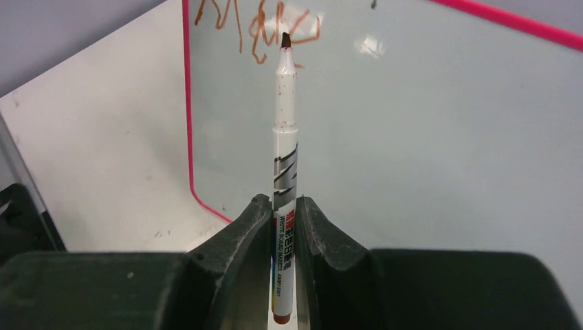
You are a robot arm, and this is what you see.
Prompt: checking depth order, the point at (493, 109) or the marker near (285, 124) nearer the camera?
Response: marker near (285, 124)

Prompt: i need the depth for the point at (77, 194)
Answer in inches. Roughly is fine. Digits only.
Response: 17

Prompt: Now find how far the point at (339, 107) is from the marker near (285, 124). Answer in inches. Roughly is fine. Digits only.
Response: 5

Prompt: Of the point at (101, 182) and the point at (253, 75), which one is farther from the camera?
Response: point at (101, 182)

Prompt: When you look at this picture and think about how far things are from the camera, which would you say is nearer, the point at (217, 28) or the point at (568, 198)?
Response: point at (568, 198)

